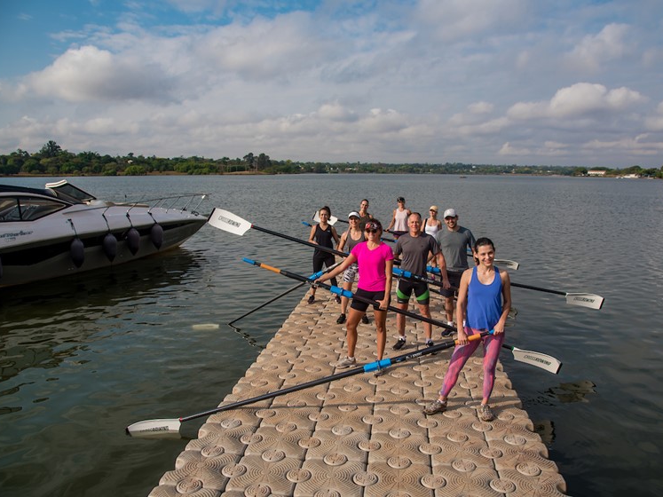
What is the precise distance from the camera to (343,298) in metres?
9.91

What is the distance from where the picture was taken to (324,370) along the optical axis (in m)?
6.80

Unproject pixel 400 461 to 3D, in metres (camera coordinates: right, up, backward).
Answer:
(0.69, -2.12, -4.46)

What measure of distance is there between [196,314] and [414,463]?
26.5 ft

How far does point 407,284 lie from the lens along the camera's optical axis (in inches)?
299

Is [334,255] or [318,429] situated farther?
[334,255]

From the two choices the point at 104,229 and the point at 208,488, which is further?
the point at 104,229

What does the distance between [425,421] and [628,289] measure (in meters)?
11.5

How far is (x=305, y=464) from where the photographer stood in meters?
4.46

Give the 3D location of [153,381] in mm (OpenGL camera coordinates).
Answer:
(-3001, -2238, -7684)

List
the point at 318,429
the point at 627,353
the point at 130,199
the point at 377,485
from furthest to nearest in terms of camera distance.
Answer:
the point at 130,199
the point at 627,353
the point at 318,429
the point at 377,485

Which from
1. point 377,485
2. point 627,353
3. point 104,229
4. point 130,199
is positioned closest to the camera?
point 377,485

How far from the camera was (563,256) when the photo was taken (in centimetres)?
1889

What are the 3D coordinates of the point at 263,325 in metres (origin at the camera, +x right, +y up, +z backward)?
(-1.57, -1.77, -10.44)

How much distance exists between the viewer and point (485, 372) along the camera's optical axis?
17.6 feet

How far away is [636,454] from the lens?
5555mm

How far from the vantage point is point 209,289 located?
13.8m

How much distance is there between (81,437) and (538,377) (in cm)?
714

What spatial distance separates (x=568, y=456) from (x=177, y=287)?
11.6m

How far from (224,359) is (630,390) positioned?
7.06m

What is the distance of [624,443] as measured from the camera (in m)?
5.79

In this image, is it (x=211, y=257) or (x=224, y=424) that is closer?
(x=224, y=424)

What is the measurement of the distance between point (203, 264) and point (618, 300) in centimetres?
1408
